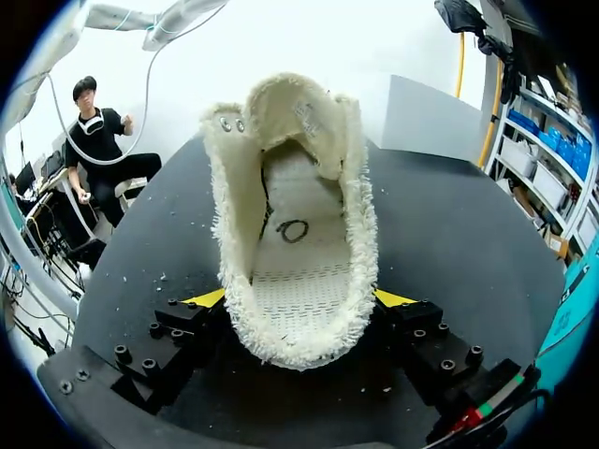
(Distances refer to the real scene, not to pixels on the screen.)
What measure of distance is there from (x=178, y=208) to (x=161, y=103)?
1641 mm

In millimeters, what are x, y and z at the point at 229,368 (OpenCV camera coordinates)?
(-39, 80, 81)

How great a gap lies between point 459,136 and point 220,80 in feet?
4.863

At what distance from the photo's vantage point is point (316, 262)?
12.2cm

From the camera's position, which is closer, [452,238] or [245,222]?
[245,222]

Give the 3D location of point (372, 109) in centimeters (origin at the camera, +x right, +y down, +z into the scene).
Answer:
(13.7, -21.4, 31.6)

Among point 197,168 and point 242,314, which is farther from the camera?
point 197,168

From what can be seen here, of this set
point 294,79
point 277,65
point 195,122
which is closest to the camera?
point 294,79

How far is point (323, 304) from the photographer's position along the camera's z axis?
10.0 centimetres

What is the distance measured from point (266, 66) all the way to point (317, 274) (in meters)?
1.484

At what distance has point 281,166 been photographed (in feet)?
0.558

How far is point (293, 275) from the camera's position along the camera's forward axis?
0.115 metres

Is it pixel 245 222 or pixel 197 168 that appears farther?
pixel 197 168

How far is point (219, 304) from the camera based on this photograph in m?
0.085

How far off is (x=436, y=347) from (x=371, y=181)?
20.5 centimetres

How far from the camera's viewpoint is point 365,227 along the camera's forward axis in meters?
0.088

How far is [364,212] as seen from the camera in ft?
0.293

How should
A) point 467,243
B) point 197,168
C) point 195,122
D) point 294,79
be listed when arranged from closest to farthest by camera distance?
1. point 294,79
2. point 467,243
3. point 197,168
4. point 195,122

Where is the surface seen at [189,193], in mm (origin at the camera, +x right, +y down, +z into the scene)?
(-130, -34, 204)

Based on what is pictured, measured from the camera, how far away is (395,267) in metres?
0.133

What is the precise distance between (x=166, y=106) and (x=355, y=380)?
1831 millimetres

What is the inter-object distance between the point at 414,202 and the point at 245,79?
4.767 feet

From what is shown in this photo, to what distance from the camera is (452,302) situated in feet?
0.345
